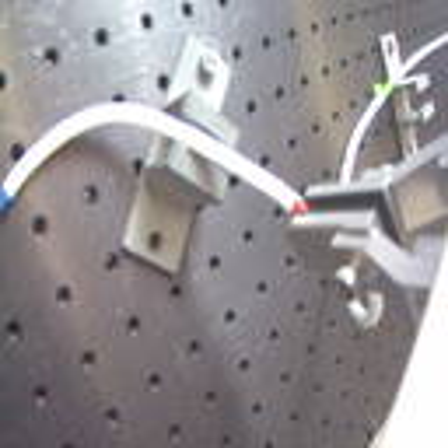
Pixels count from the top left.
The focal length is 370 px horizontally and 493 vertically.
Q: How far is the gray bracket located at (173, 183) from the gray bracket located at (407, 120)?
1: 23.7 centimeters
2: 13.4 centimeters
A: 1
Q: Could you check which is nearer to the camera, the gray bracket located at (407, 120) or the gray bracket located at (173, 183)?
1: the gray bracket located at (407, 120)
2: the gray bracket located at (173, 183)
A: 2
